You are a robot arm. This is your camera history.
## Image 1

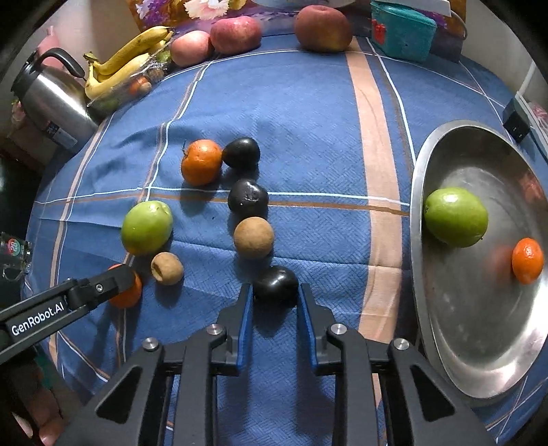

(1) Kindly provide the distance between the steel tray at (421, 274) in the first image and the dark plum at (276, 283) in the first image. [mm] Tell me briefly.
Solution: 82 millimetres or so.
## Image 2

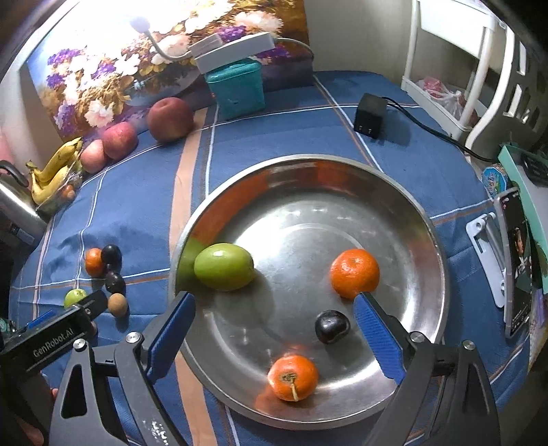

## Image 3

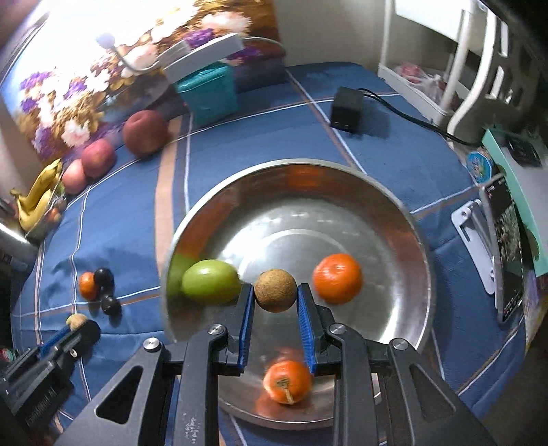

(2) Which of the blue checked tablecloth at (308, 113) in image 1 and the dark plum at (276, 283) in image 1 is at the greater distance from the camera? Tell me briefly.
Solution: The blue checked tablecloth is deeper.
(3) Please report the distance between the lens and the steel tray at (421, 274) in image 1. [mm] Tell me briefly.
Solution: That's 89 millimetres.
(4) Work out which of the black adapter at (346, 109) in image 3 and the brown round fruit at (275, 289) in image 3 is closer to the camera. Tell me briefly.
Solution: The brown round fruit is in front.
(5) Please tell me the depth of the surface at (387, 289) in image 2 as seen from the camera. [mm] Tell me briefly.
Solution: It's roughly 164 millimetres from the lens.
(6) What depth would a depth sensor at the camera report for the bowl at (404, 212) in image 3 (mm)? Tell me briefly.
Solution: About 161 millimetres.
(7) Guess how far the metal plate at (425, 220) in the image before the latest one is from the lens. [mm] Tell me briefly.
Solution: Close to 152 millimetres.
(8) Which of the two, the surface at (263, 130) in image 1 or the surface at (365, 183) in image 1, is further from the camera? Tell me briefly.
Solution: The surface at (263, 130) in image 1, by depth.
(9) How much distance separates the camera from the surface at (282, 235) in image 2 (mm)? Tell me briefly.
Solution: It's roughly 201 millimetres from the lens.
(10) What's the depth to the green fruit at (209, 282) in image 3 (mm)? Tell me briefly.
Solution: Roughly 160 millimetres from the viewpoint.
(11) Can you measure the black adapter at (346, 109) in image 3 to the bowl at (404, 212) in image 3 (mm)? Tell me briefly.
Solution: It's about 152 millimetres.
